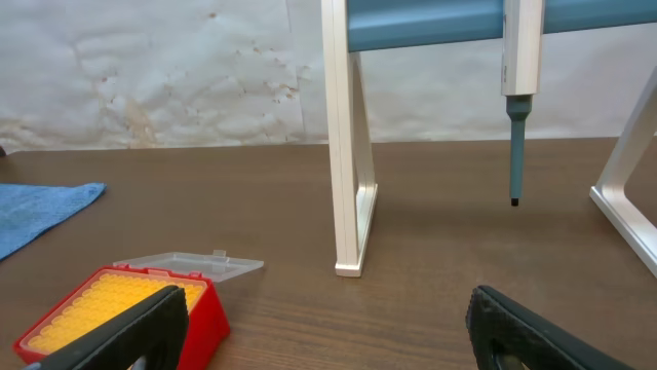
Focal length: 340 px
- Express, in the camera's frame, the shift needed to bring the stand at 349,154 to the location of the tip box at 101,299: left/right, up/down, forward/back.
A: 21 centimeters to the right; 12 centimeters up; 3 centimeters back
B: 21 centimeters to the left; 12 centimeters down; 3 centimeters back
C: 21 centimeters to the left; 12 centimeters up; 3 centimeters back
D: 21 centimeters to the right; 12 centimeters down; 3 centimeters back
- B: 21 centimeters to the left; 12 centimeters down; 3 centimeters back
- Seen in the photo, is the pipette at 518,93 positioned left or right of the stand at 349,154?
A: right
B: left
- A: right
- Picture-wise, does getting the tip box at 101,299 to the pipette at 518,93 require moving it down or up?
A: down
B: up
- B: up
